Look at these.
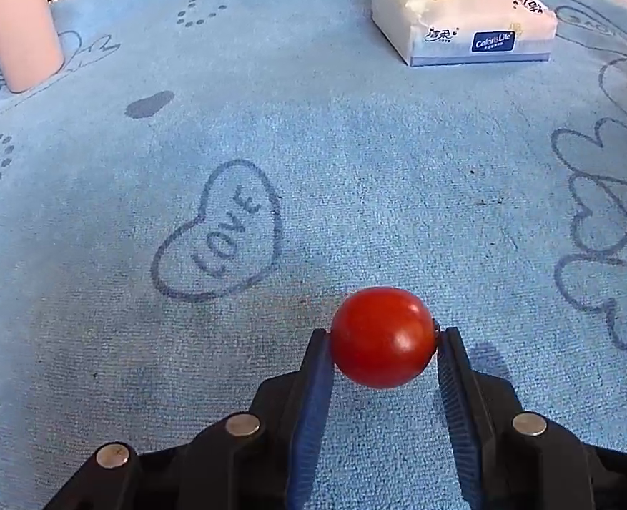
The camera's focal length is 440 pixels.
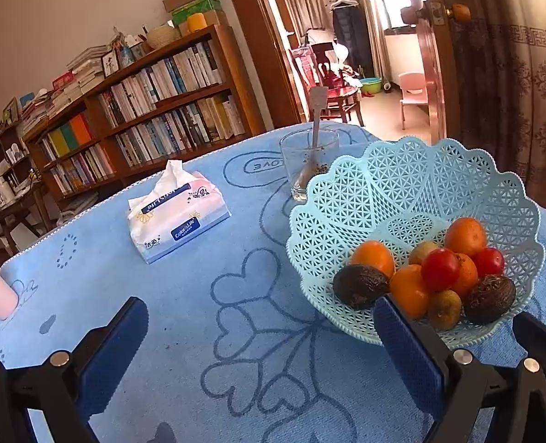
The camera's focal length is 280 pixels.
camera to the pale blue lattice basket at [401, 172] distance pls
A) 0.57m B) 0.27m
B) 0.27m

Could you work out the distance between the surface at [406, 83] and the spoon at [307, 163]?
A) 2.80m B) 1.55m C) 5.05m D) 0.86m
A) 2.80m

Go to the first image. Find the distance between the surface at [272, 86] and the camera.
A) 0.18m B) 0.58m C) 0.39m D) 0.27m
D) 0.27m

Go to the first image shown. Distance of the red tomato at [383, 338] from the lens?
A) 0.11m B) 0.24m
A) 0.11m

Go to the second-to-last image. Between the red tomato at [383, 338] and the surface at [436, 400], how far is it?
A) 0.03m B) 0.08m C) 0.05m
C) 0.05m

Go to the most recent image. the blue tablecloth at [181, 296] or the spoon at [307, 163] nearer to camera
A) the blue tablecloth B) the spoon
A) the blue tablecloth

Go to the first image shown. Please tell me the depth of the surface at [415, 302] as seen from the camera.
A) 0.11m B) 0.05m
A) 0.11m

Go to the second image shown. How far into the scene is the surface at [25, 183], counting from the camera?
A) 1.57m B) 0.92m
A) 1.57m

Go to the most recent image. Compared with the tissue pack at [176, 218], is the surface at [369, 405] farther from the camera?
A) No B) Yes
A) No

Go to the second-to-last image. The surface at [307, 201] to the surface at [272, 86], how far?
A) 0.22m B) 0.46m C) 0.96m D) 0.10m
D) 0.10m

